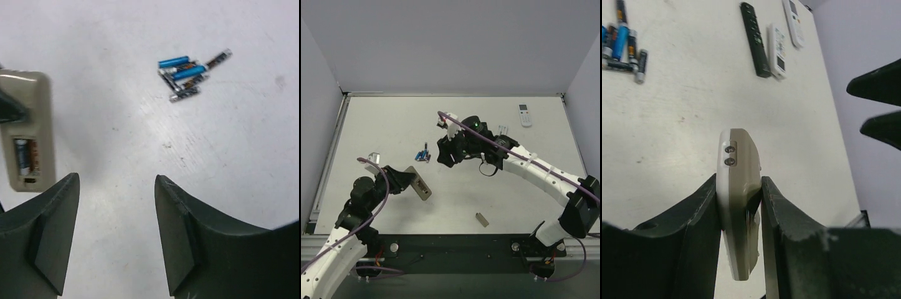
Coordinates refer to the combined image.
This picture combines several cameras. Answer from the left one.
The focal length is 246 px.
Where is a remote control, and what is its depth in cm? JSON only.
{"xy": [23, 128], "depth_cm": 21.8}
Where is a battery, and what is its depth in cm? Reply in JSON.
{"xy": [21, 156], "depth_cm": 23.4}
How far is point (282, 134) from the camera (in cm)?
31.9
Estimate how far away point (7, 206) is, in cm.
38.2
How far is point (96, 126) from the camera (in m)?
0.37
